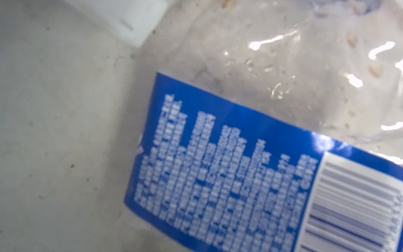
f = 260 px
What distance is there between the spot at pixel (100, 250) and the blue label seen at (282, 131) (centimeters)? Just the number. 8.2
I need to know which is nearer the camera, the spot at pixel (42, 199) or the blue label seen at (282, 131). blue label seen at (282, 131)
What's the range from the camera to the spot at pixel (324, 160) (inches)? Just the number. 2.5
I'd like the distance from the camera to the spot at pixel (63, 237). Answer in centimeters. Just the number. 10.6
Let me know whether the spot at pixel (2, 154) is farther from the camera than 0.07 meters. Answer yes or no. Yes.
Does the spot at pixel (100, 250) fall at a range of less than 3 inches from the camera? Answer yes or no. No.
